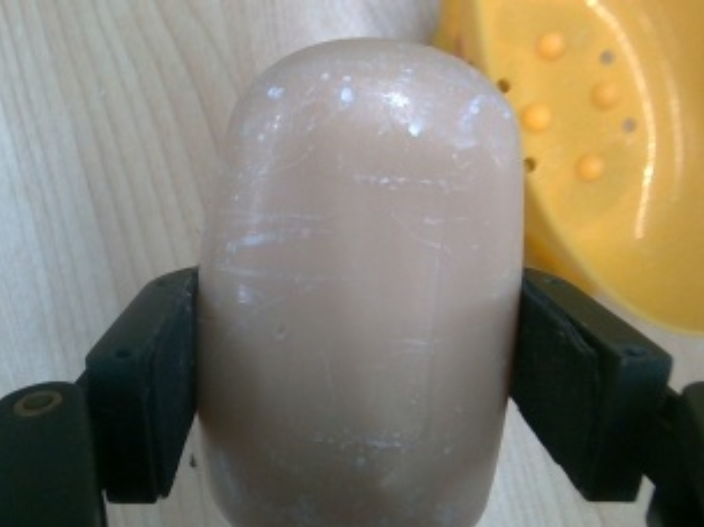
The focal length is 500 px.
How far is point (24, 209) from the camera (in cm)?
16.1
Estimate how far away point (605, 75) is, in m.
0.160
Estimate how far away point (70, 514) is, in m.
0.047
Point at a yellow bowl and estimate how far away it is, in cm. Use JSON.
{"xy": [652, 86], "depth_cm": 16.0}
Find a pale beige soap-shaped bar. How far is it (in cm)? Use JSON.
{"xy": [358, 283], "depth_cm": 7.5}
